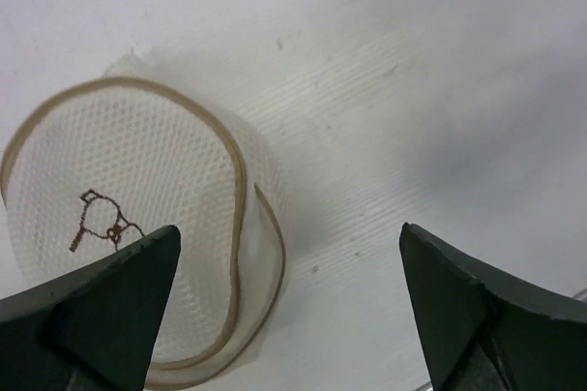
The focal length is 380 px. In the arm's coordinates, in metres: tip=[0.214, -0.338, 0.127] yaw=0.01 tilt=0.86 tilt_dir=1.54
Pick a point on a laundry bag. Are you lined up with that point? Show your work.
Laundry bag: at (121, 157)
Where the gripper would land if lowered vertically: (293, 209)
Offset right in the image ≈ -0.092 m
Offset up in the image ≈ 0.032 m
Image right, in the arm's axes = (cos(yaw), sin(yaw)) = (cos(0.01), sin(0.01)) = (1.000, 0.010)
Image up, in the arm's axes = (-sin(yaw), cos(yaw)) = (-0.010, 1.000)
Move = offset right · image right + offset up · image up = -0.092 · (1.000, 0.010) + 0.032 · (-0.010, 1.000) = (-0.092, 0.031) m
Goal = tip + move = (0.214, -0.338) + (-0.092, 0.031) = (0.122, -0.307) m
Distance to move = √((-0.092)² + 0.031²) = 0.097 m
Lined up (within 0.02 m)? 0.097 ≥ 0.02, so no
